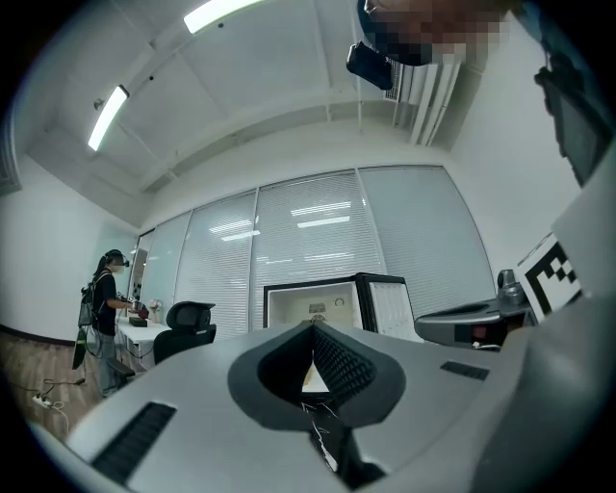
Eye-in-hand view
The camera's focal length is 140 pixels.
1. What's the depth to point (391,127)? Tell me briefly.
The estimated depth of point (391,127) from the camera is 155.5 cm.
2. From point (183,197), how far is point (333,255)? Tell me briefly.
Point (183,197) and point (333,255) are 258.2 cm apart.
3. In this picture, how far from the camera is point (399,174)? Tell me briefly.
Seen from the camera, point (399,174) lies at a depth of 127.8 cm.
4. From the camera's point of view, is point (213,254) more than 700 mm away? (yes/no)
Yes
